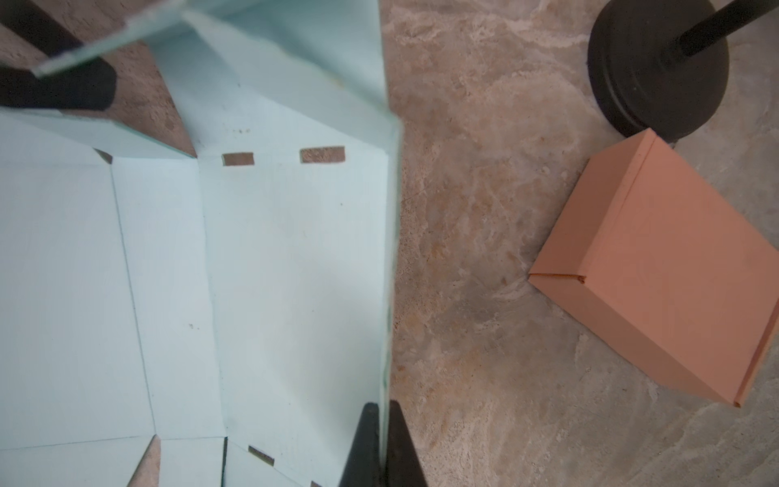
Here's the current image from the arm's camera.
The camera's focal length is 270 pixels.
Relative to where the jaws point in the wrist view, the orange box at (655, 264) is 1.0 cm up.
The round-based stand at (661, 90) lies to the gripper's right.
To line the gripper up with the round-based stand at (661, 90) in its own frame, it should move 21.3 cm right and 10.3 cm up.
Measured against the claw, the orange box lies right.
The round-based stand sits 20.2 cm from the camera.
